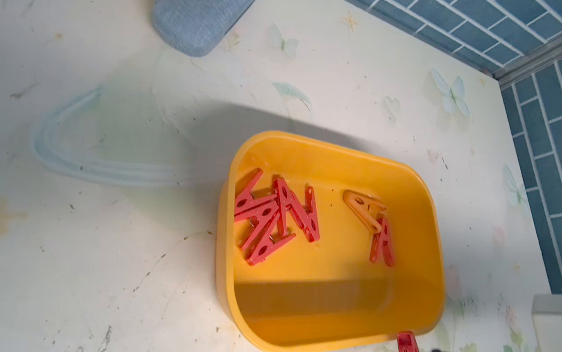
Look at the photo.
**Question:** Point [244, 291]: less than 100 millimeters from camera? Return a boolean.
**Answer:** False

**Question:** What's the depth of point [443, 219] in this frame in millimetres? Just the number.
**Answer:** 450

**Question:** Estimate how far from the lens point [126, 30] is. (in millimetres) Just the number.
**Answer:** 284

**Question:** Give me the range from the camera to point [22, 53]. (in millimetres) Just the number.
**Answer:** 240

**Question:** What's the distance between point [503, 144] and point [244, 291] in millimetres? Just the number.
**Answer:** 646

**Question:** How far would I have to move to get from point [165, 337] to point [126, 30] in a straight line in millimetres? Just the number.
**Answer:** 257

